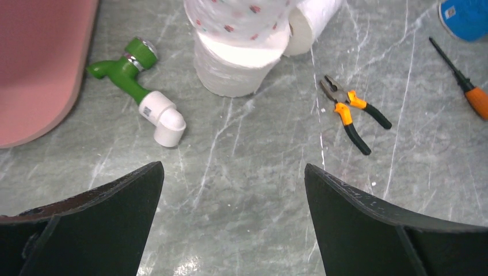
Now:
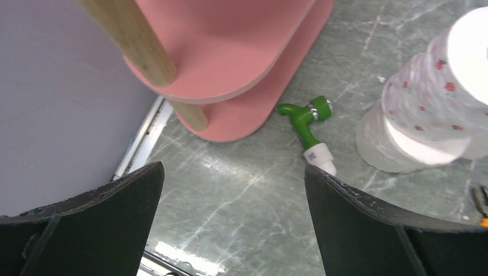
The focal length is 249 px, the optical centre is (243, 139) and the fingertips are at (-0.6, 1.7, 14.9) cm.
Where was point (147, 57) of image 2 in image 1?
out of view
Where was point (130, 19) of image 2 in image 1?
out of view
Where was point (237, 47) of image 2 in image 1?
out of view
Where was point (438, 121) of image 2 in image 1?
[235, 8]
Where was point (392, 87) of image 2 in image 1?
out of view
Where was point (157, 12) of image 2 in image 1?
out of view
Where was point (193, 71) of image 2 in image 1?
out of view
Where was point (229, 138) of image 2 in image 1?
[35, 132]
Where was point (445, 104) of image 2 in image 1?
out of view
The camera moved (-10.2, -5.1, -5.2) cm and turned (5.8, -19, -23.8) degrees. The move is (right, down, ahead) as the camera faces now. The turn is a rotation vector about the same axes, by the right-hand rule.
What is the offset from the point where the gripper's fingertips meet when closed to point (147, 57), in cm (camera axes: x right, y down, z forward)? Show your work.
Match in image 1: out of view, so can't triangulate
Depth by eye ≈ 19.6 cm
Right of the camera = (x - centre x) · depth / focal length = (147 - 243) · 19.6 / 249 = -7.6 cm
Down from the camera = (y - centre y) · depth / focal length = (57 - 139) · 19.6 / 249 = -6.5 cm
From the fingertips = (right, down, depth) - fingertips = (-7.6, -6.5, 19.6) - (-0.6, 1.7, 14.9) = (-7.0, -8.2, 4.7) cm
Is that point where the fingertips would close? no
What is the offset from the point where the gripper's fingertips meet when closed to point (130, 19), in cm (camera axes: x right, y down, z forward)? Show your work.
Match in image 1: out of view, so can't triangulate
Depth by eye ≈ 16.0 cm
Right of the camera = (x - centre x) · depth / focal length = (130 - 243) · 16.0 / 249 = -7.3 cm
Down from the camera = (y - centre y) · depth / focal length = (19 - 139) · 16.0 / 249 = -7.7 cm
From the fingertips = (right, down, depth) - fingertips = (-7.3, -7.7, 16.0) - (-0.6, 1.7, 14.9) = (-6.7, -9.4, 1.1) cm
Is that point where the fingertips would close? no
